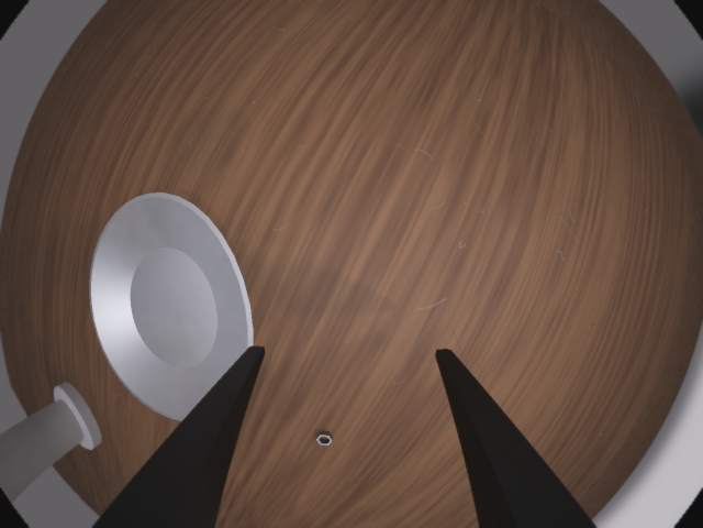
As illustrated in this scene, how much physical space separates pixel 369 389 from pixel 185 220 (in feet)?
0.490

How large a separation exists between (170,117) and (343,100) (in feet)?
0.438

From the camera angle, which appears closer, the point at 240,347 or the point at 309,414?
the point at 240,347

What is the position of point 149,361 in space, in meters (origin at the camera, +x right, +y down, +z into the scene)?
(-0.149, 0.072, 0.141)

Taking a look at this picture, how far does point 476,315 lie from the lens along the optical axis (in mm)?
144

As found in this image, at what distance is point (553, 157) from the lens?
0.458 ft

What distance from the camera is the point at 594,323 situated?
143 millimetres

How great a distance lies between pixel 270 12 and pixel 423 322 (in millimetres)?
270

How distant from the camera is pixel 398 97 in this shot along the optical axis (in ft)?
0.459

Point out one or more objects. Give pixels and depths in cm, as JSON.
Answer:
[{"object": "plate", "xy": [168, 303], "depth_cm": 14.2}, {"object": "nut", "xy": [324, 440], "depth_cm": 14.7}]

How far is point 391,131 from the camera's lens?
14.1 cm

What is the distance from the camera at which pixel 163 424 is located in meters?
0.150

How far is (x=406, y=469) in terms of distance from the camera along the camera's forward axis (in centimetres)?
14.9

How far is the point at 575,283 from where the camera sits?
14.2 centimetres

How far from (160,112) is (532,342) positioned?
12.93 inches

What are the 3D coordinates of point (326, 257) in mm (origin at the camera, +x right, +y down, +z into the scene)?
(-14, -3, 144)
